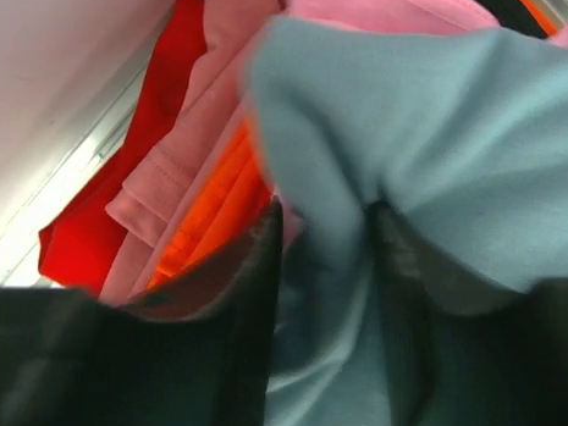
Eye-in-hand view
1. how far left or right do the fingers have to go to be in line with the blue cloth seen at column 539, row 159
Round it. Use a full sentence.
Taken left-right from the claw, the blue cloth is located 6 cm right.
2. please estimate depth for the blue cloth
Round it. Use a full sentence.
The picture puts the blue cloth at a depth of 14 cm.
